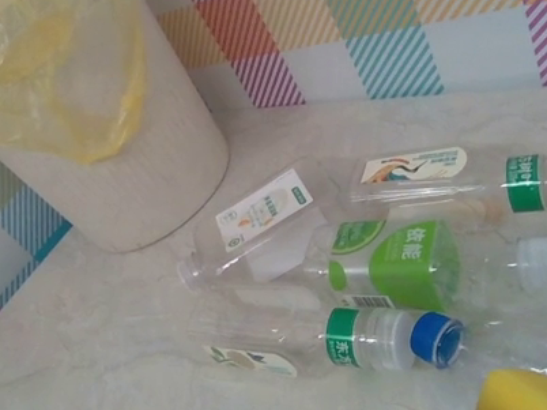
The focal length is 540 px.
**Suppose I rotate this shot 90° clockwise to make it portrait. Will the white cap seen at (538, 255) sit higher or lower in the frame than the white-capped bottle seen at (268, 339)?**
Lower.

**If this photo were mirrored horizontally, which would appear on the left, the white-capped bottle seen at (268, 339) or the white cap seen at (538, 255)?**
The white cap.

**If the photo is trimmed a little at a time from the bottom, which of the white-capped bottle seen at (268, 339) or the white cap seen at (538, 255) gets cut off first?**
The white-capped bottle.

